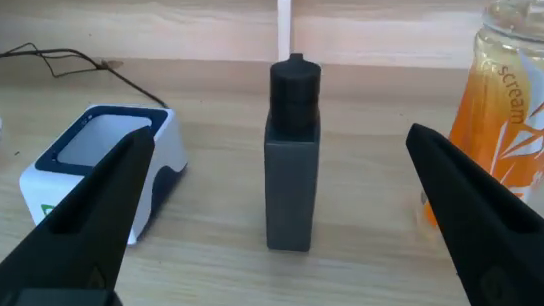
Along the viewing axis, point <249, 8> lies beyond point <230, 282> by 28.6 cm.
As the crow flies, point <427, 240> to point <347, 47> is 35.9 cm.
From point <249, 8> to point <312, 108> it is 39.4 cm.
